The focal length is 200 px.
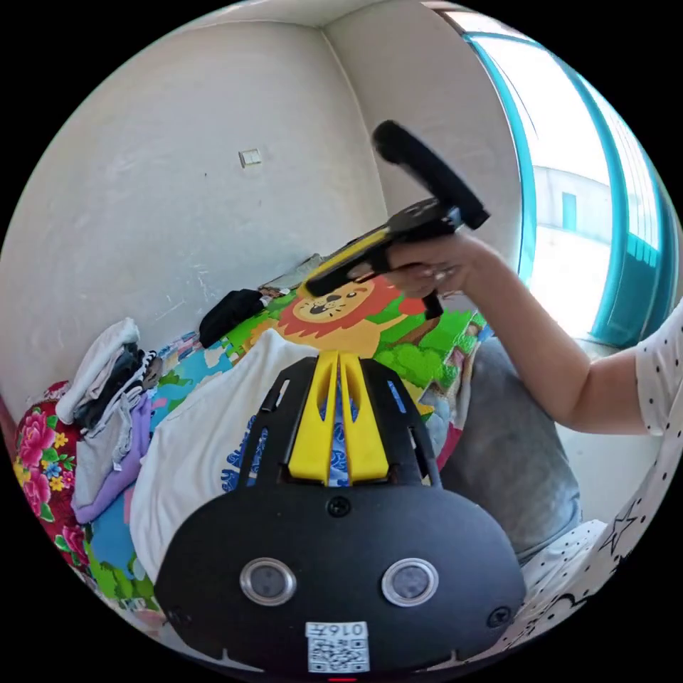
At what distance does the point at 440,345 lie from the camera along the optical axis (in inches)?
15.51

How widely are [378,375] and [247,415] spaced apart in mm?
310

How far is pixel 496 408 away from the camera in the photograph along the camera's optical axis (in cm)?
30.3

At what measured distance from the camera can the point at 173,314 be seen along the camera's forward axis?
910 millimetres

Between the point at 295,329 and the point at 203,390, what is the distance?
33.4cm

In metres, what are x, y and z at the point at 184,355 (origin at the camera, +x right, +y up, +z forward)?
(-0.784, -0.033, 0.787)

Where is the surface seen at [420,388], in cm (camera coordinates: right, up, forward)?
(13.0, -7.0, 33.1)

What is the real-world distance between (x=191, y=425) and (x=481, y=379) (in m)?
0.577

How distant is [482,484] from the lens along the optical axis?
0.288m

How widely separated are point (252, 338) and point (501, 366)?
73.6 centimetres

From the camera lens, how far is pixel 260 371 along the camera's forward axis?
0.378m

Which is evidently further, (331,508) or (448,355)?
(448,355)

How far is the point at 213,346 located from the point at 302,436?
2.826 ft

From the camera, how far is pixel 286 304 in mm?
849

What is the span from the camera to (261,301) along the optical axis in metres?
0.882

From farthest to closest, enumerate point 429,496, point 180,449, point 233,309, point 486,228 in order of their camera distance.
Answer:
point 486,228 > point 233,309 > point 180,449 > point 429,496

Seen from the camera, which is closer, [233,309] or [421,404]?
[421,404]

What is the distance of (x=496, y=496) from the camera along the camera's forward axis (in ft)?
0.830

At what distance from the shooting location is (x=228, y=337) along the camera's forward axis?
2.474ft

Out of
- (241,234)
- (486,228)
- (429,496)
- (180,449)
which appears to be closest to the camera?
(429,496)

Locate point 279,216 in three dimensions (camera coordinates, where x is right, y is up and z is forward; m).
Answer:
(-0.455, 0.896, 1.148)

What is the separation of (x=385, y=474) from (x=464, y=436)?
1.260 feet

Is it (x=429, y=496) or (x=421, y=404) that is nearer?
(x=429, y=496)
